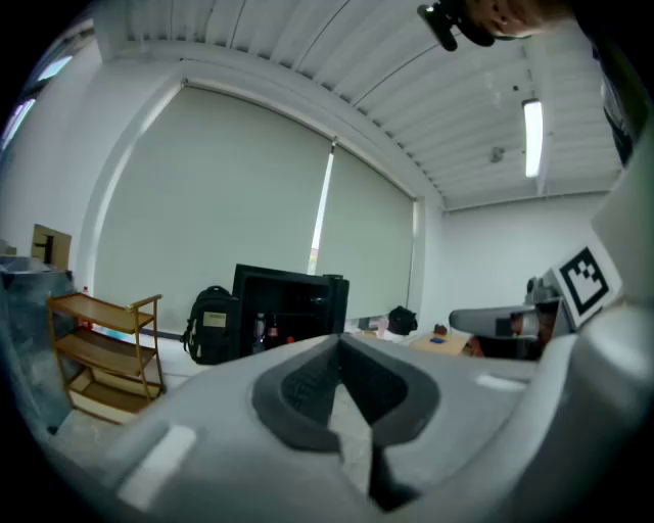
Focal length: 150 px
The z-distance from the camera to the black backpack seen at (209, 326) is 0.81 metres.
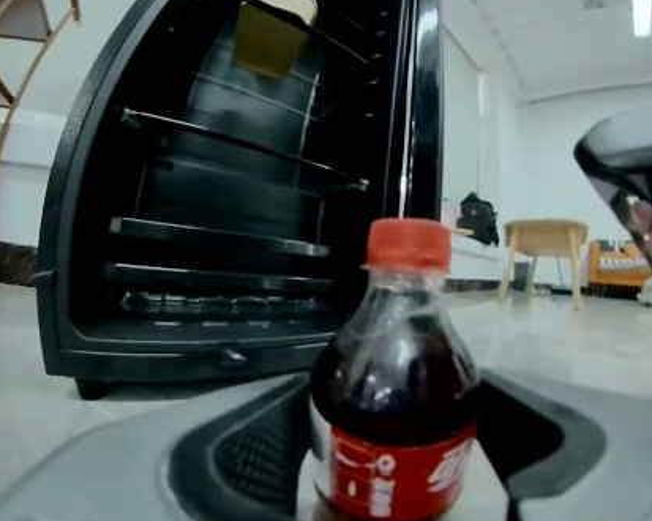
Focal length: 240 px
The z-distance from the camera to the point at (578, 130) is 1.88 metres.
